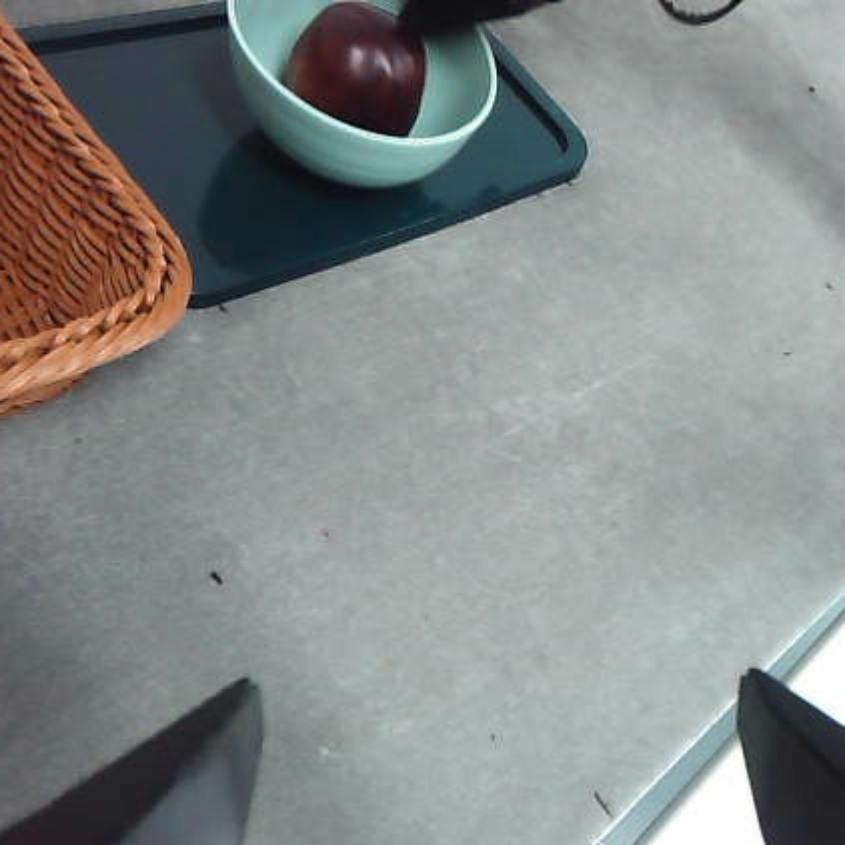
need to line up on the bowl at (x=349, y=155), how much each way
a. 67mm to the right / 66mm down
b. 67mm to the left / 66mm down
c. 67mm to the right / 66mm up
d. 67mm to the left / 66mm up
d. 67mm to the left / 66mm up
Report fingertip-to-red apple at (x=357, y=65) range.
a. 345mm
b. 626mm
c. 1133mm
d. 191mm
a. 345mm
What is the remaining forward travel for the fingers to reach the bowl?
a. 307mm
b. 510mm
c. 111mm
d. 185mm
a. 307mm
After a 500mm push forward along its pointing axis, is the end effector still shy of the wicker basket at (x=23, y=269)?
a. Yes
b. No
b. No
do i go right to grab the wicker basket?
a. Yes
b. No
b. No
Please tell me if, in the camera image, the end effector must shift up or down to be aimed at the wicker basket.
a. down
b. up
b. up
